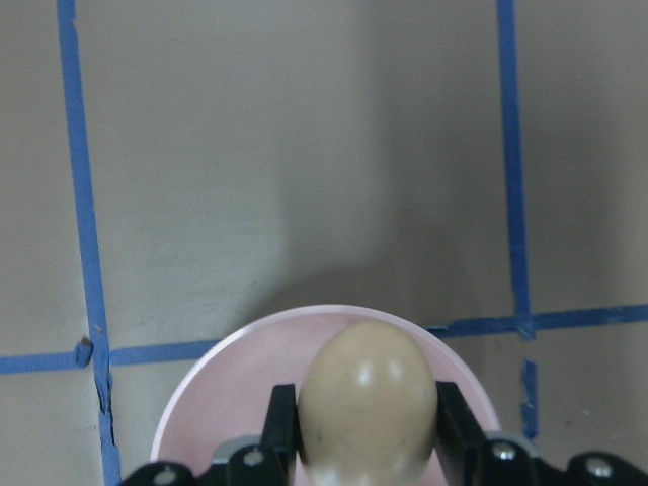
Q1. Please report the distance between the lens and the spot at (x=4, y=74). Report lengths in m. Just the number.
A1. 0.257

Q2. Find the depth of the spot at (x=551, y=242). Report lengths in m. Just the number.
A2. 0.270

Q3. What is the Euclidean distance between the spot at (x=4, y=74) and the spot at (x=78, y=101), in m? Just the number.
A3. 0.043

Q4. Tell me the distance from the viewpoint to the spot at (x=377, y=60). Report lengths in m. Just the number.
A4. 0.263

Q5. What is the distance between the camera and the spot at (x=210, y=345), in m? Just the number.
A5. 0.266

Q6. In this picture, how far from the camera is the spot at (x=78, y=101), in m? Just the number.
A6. 0.259

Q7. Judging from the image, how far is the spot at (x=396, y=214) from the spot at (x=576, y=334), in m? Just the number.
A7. 0.127

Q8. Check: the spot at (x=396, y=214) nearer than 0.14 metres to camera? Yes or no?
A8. No.

